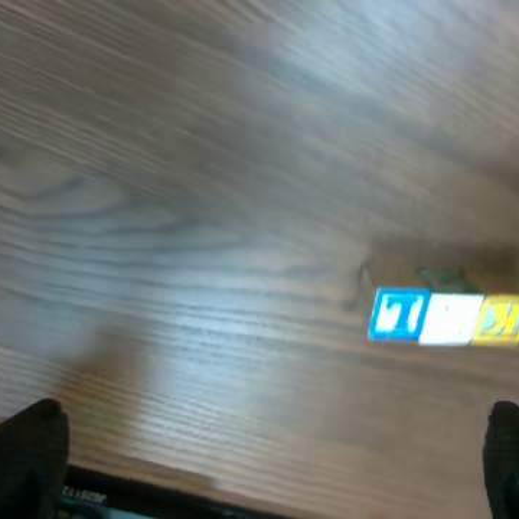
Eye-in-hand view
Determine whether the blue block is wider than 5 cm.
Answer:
No
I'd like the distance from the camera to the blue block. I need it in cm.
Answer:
25.1
